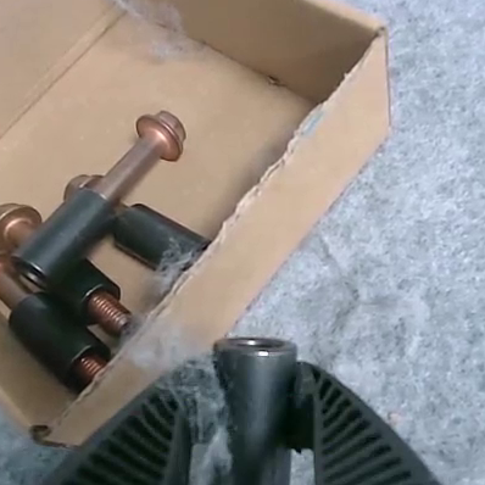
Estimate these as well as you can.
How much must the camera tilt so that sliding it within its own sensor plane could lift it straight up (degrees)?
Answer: about 58°
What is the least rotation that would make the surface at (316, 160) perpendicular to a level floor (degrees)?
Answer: about 3°
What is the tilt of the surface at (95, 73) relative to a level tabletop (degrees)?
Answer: about 1°
